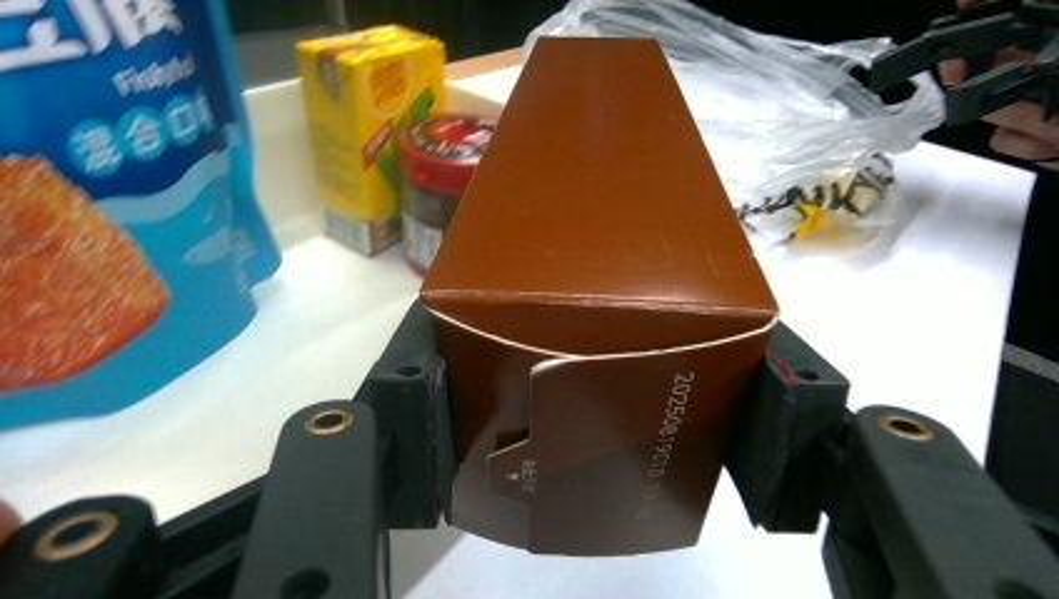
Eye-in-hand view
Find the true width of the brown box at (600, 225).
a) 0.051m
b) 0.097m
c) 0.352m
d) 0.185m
a) 0.051m
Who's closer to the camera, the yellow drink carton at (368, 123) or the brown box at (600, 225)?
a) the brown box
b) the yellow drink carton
a) the brown box
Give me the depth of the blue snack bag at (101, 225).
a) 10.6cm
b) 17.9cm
b) 17.9cm
